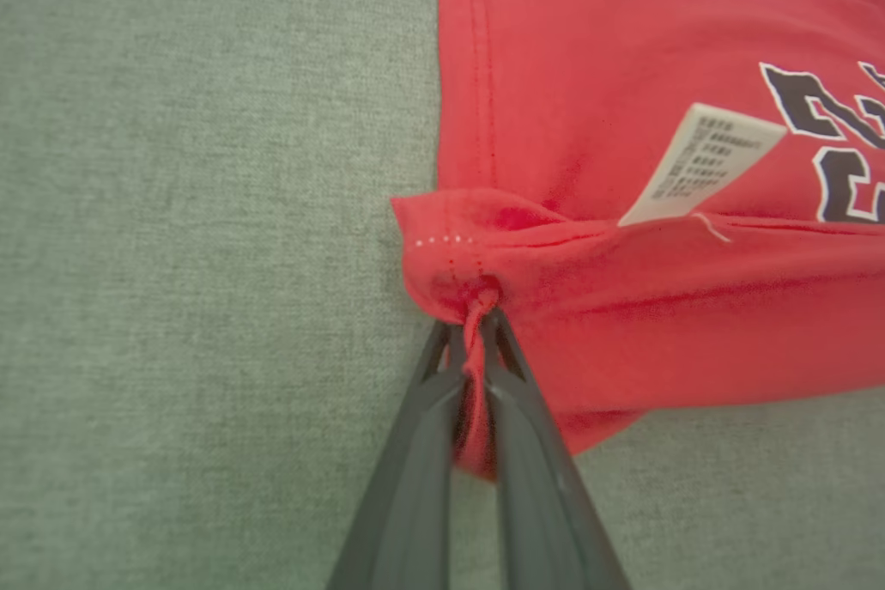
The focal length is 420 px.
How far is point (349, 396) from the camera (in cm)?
9.9
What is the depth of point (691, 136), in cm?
8.6
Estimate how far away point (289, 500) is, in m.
0.090
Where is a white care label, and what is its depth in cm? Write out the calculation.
Position in the image: (700, 163)
Edge pixels: (619, 221), (747, 115)
Apparent size = sqrt((747 - 619)^2 + (221 - 115)^2) = 166 px
Real size: about 3.8 cm
Depth = focal length * real size / apparent size = 420 * 3.8 / 166 = 9.6 cm
